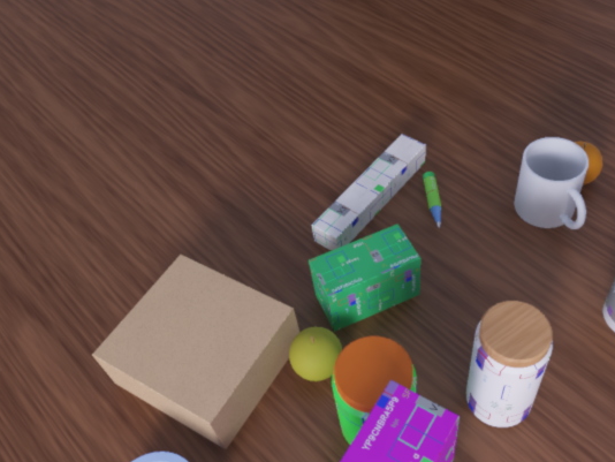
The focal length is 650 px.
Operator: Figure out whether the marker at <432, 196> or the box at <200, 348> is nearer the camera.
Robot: the box
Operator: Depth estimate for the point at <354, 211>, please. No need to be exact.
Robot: 866 millimeters
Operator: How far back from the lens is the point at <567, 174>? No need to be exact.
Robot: 862 millimeters
